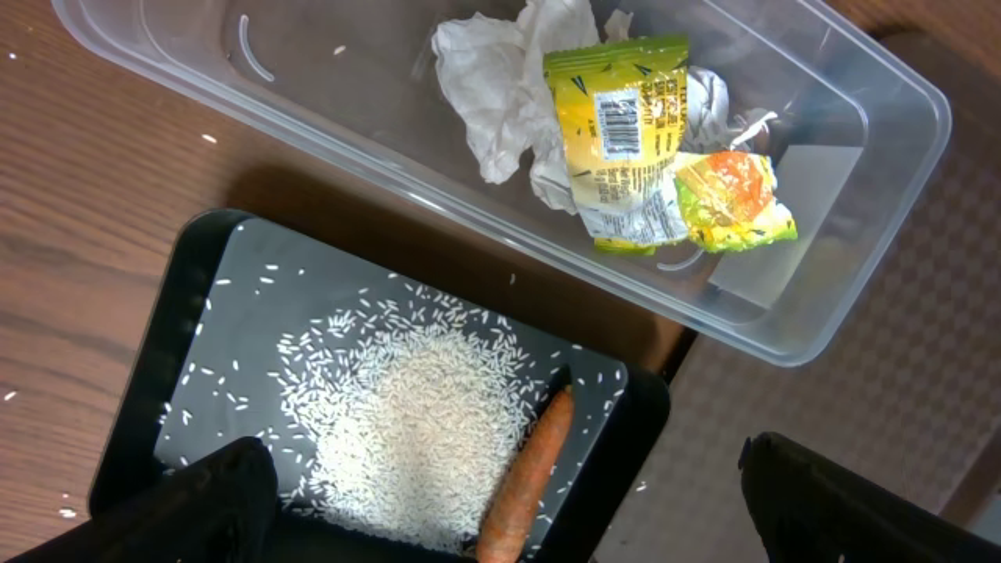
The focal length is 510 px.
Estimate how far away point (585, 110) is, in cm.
21.3
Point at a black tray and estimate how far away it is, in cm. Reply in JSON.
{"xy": [230, 241], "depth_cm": 26.6}
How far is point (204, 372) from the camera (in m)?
0.280
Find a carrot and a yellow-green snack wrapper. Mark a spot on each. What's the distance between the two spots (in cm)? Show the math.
Carrot: pixel (509, 521), depth ≈ 31.3 cm
Yellow-green snack wrapper: pixel (620, 80), depth ≈ 20.3 cm
Offset across the image ≈ 23.3 cm
Depth offset = 31.3 − 20.3 = 11.0 cm
Total distance = √(offset across the image² + depth offset²) = √(23.3² + 11.0²) = 25.8 cm
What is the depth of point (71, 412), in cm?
27.7
